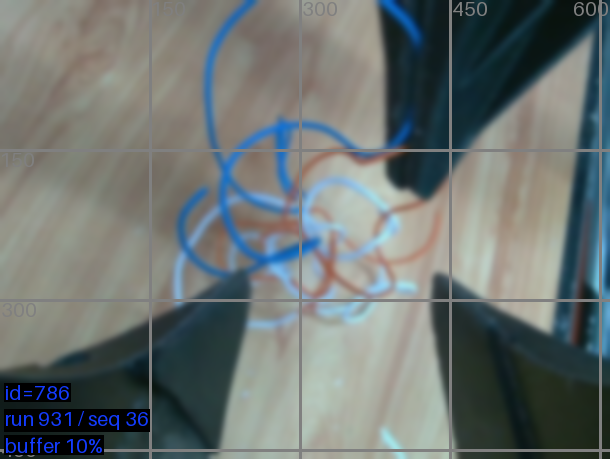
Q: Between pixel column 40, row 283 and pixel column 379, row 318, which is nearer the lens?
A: Pixel column 40, row 283.
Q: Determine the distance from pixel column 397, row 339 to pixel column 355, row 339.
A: 2.9 centimetres.
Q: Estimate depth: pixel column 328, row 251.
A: 25.7 centimetres.
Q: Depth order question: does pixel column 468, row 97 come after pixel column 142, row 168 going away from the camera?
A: No.
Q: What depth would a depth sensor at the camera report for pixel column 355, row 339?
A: 25.2 centimetres.
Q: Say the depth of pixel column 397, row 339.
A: 26.1 centimetres.
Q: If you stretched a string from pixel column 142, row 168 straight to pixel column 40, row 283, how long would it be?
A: 7.5 centimetres.
